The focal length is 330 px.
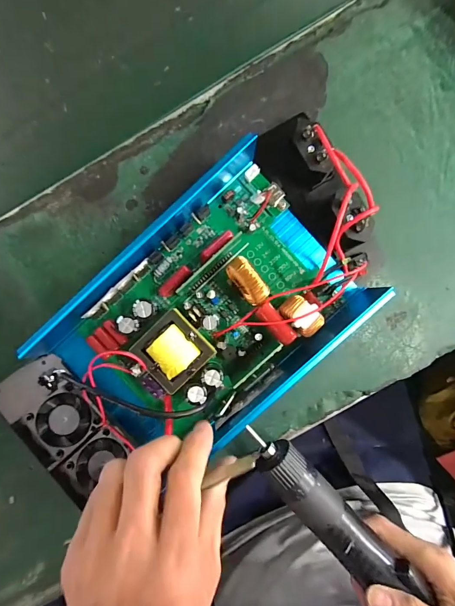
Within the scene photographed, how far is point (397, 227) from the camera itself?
0.935 feet

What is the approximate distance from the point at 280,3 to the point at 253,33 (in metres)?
0.030

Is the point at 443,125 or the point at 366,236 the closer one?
the point at 366,236

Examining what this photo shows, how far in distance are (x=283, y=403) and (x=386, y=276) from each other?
13.5 cm

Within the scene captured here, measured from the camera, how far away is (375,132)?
0.282 meters

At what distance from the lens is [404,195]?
0.285 metres

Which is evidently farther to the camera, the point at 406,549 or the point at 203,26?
the point at 203,26

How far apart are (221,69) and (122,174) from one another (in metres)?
0.121

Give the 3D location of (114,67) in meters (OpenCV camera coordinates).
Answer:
(-0.097, -0.197, 0.281)

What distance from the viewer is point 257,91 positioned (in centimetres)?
27.7

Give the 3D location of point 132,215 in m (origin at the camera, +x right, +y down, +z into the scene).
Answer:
(-0.080, -0.071, 0.269)

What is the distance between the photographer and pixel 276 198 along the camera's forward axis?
9.88 inches

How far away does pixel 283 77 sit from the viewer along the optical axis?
277 mm

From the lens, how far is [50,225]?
0.863 feet

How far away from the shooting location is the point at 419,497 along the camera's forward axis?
16.97 inches

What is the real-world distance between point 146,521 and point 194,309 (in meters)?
0.136

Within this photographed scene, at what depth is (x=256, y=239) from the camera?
257 millimetres

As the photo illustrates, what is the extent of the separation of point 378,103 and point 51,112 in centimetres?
27.2

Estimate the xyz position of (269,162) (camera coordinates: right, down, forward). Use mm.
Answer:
(32, -114, 281)

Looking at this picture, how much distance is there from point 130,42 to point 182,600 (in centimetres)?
38.4
